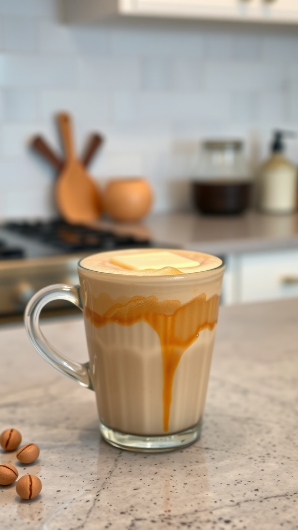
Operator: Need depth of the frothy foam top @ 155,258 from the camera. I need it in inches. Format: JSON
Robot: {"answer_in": 24.4}
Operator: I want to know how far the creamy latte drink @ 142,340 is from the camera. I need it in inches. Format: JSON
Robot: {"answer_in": 23.5}
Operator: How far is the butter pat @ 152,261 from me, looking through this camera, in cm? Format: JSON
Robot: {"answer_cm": 61.4}
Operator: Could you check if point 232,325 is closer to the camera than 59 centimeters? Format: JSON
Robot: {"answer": false}
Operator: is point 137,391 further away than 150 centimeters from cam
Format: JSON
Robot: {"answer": false}
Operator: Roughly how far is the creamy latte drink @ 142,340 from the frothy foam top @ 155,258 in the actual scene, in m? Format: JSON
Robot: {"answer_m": 0.054}
